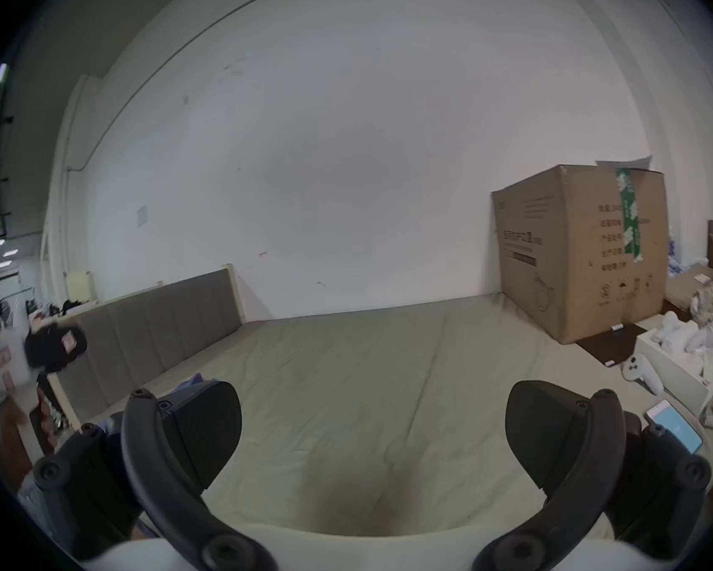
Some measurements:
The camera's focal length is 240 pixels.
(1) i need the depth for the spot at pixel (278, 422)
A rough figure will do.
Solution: 490 mm
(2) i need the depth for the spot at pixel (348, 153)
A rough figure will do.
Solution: 1090 mm
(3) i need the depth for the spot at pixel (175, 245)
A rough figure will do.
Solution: 1484 mm
